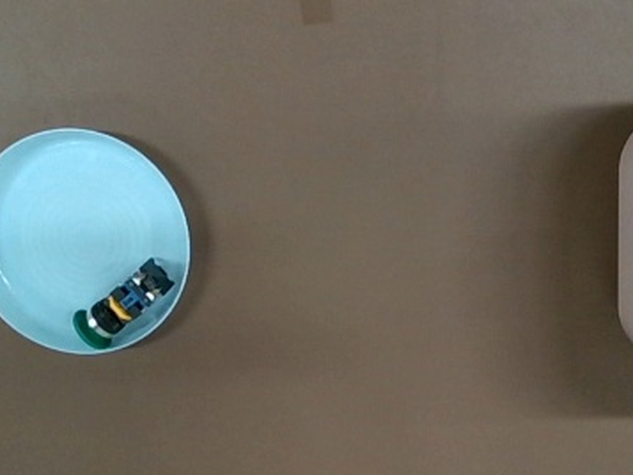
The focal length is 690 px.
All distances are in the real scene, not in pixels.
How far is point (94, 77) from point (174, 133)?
7.7cm

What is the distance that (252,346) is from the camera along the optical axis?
579 mm

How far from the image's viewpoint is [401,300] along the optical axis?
1.841ft

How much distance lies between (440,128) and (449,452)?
0.896 feet

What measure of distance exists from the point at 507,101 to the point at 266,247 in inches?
8.77

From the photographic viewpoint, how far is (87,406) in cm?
60.2

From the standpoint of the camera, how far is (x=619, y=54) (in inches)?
20.19

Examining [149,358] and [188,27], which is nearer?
[188,27]

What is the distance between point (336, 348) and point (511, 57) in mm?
271

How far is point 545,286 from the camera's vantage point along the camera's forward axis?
54.9cm

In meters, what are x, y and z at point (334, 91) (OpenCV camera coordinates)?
(0.014, -0.114, 0.536)

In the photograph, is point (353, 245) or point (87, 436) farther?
point (87, 436)

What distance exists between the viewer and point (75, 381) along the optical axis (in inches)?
23.56

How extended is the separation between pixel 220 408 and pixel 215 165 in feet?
0.680

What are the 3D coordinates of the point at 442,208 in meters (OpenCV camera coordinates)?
(0.101, -0.023, 0.545)

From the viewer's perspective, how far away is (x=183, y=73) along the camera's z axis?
54.4 cm

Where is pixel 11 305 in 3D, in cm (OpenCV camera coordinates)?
(-25.4, 5.7, 58.1)

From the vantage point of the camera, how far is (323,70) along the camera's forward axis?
53.4 cm

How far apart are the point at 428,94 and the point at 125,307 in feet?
0.947

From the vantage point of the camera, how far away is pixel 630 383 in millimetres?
557
